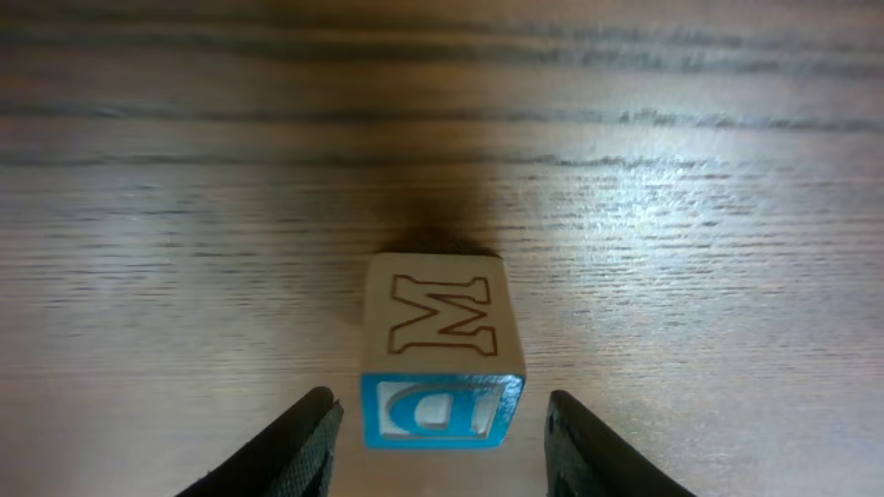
(1) I need to line up with the bottom block. How far sideways? Tell me briefly.
Solution: Should be 0.1 centimeters to the left.
(2) What's the camera depth reading for the bottom block? Tell me briefly.
Solution: Roughly 8.6 centimeters.
